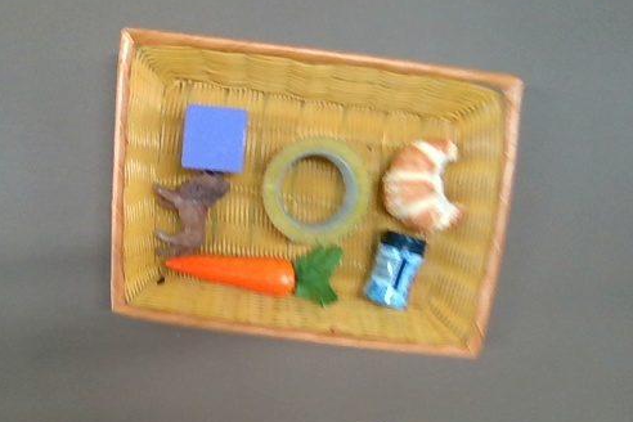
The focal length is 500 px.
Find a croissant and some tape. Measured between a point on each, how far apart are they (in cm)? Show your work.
Croissant: at (416, 200), depth ~ 51.0 cm
Tape: at (327, 232), depth ~ 53.8 cm
Offset in the image plane ~ 9.3 cm
Depth offset = 53.8 - 51.0 = 2.8 cm
Straight-line distance = sqrt(offset in the image plane**2 + depth offset**2) = sqrt(9.3**2 + 2.8**2) = 9.7 cm
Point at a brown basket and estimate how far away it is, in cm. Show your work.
Location: (373, 103)
Opposite edges: (114, 171), (506, 218)
Span in the image = sqrt((506 - 114)**2 + (218 - 171)**2) = 395 px
Physical span ~ 39.4 cm
Depth = focal length * physical span / span in the image = 500 * 39.4 / 395 = 49.9 cm
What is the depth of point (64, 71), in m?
0.540
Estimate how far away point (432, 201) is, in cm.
51.1
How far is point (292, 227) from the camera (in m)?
0.540
